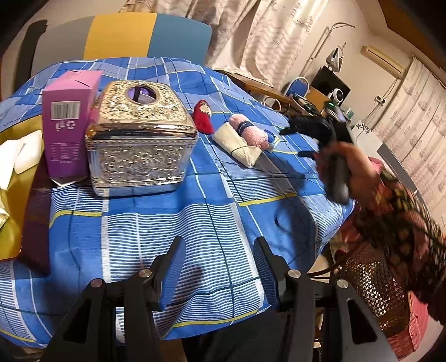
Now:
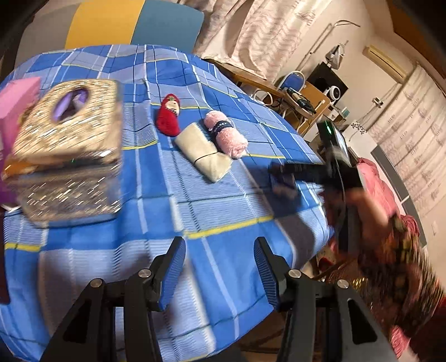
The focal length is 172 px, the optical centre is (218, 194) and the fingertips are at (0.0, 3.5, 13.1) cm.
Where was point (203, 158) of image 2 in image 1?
[238, 149]
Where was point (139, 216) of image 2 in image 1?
[199, 186]
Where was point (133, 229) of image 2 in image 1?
[195, 195]
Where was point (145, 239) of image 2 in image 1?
[205, 203]
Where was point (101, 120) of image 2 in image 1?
[177, 107]
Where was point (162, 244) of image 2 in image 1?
[218, 208]
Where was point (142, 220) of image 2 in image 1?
[201, 189]
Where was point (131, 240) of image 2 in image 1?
[194, 203]
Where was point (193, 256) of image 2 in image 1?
[242, 220]
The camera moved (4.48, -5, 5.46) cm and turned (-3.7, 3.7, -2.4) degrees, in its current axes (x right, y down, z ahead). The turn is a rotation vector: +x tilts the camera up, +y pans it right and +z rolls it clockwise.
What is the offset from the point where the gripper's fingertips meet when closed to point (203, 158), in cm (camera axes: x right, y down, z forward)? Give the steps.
Match in image 1: (238, 149)
Lens distortion: small
Without the rotation = (238, 149) rotated by (3.7, -3.7, 2.4) degrees = (229, 138)
Disparity in x = 229 - 203 = 26 px
Pixels from centre = 229 - 218 = 11 px
Depth = (focal length · move right - pixels from centre · move ahead) / disparity = (172 · 4.48 - 11 · 5.46) / 26 = (770.56 - 60.06) / 26 = 710.5 / 26 = 27.3 cm
Right of the camera ≈ -2.6 cm
Down from the camera ≈ -5.9 cm
From the fingertips = (right, down, depth) - fingertips = (-2.6, -5.9, 27.3) - (0.0, 3.5, 13.1) = (-2.6, -9.4, 14.2) cm
Is that point where the fingertips would close? no
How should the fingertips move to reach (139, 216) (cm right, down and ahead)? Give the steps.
Match in image 1: (199, 186)
Lens distortion: too large to triangulate
Depth ≈ 17.5 cm
Right of the camera ≈ -8.8 cm
Down from the camera ≈ 2.4 cm
From the fingertips = (right, down, depth) - fingertips = (-8.8, 2.4, 17.5) - (0.0, 3.5, 13.1) = (-8.8, -1.1, 4.4) cm
Is that point where the fingertips would close? no
